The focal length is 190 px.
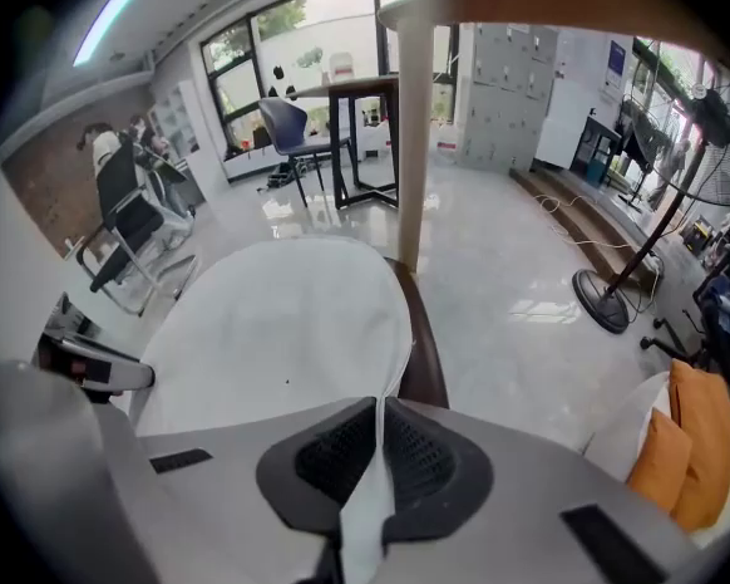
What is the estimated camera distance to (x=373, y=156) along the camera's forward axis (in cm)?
247.9

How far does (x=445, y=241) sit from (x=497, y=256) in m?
0.305

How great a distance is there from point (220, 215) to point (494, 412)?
2.852 meters

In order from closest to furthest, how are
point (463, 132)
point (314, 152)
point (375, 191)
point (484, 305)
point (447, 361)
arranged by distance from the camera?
point (447, 361), point (484, 305), point (314, 152), point (375, 191), point (463, 132)

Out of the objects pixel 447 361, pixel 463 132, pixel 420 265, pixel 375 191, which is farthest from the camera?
pixel 463 132

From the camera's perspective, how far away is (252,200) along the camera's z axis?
1.937 metres

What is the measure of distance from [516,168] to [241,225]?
323.5 centimetres

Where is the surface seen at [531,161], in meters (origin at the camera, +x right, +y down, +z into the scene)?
(2.094, -1.741, 1.660)

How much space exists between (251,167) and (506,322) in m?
4.108

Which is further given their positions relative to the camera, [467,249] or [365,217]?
[365,217]

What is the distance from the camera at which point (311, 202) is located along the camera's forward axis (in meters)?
1.554

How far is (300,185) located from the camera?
53.49 inches

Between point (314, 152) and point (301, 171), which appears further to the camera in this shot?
point (301, 171)

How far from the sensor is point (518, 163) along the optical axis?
1.759m

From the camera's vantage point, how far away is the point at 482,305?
0.723 meters

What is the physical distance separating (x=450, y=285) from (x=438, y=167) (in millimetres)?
2011

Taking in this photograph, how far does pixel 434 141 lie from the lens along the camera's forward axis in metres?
1.979

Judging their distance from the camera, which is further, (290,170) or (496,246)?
(290,170)

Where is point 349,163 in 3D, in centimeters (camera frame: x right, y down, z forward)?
(-23.1, -170.6, 229.0)

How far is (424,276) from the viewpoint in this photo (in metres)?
0.858

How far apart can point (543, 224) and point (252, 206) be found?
107.16 inches

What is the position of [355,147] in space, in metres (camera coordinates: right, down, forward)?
(-0.095, -1.184, 1.364)

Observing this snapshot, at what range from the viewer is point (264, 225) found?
1421mm
